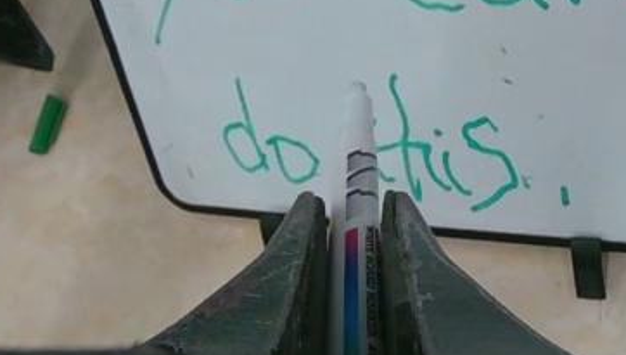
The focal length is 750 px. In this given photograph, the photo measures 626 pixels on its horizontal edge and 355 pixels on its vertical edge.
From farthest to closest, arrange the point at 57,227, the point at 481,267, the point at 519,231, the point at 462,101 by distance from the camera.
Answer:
the point at 57,227
the point at 481,267
the point at 519,231
the point at 462,101

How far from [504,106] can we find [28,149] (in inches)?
13.71

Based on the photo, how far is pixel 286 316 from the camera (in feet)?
0.284

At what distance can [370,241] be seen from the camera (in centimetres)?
12.0

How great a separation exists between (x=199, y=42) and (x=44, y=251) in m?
0.201

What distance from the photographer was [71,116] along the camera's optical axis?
527 mm

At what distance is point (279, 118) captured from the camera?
1.198 feet

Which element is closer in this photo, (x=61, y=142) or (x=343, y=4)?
(x=343, y=4)

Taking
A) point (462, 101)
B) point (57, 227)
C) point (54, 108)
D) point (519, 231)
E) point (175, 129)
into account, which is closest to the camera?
point (462, 101)

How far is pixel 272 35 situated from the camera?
13.40 inches

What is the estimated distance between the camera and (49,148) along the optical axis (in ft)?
1.715

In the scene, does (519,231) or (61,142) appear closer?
(519,231)

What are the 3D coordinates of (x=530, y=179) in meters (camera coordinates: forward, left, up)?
(0.316, -0.094, -0.001)

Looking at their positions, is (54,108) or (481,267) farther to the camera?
(54,108)

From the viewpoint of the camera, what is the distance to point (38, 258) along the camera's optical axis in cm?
48.7

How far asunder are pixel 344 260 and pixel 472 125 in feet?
0.707

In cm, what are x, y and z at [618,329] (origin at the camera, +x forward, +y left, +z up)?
(33.5, -13.9, -6.9)

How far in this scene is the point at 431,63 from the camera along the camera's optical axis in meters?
0.309

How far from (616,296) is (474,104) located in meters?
0.116

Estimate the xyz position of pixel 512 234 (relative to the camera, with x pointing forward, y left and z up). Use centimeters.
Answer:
(33.8, -9.1, -2.6)

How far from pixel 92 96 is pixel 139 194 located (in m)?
0.094

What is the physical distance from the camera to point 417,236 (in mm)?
115

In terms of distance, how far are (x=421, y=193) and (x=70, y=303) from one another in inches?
9.24
